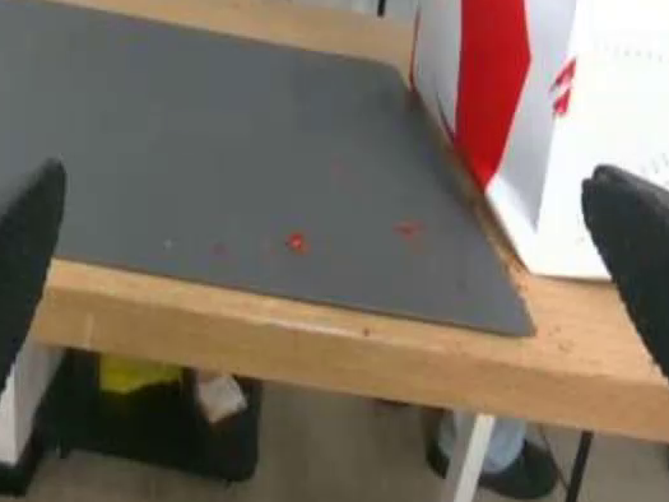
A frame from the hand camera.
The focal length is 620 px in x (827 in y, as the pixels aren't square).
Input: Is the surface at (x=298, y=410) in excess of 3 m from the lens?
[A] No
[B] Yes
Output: A
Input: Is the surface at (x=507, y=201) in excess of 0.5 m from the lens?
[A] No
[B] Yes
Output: A
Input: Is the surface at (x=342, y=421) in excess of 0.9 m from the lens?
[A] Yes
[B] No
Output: A
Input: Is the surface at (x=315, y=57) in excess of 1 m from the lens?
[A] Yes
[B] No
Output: B
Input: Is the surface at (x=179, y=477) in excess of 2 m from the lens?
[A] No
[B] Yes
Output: A
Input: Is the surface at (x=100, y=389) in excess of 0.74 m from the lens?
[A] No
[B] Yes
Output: B
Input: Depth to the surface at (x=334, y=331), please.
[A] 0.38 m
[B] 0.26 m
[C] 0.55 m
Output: B
